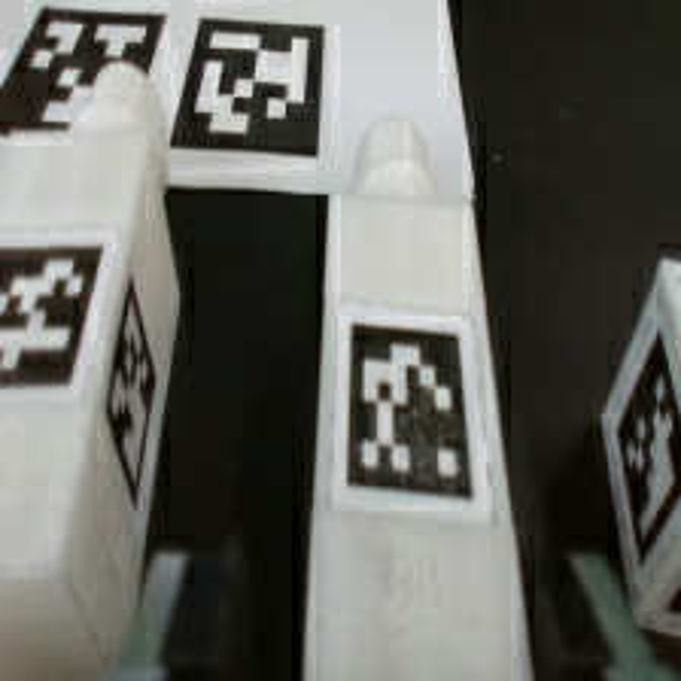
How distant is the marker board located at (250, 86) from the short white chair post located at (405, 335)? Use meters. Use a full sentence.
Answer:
The real-world distance between the short white chair post located at (405, 335) and the marker board located at (250, 86) is approximately 0.106 m.
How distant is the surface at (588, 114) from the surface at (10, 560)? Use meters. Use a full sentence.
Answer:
The real-world distance between the surface at (10, 560) and the surface at (588, 114) is approximately 0.178 m.
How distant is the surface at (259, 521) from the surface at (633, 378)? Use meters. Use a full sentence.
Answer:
The real-world distance between the surface at (633, 378) and the surface at (259, 521) is approximately 0.082 m.
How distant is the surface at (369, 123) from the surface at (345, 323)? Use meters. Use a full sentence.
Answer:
The real-world distance between the surface at (345, 323) and the surface at (369, 123) is approximately 0.087 m.
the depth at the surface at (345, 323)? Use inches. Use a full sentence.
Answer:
The depth of the surface at (345, 323) is 3.4 in.
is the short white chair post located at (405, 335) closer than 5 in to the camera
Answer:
Yes.
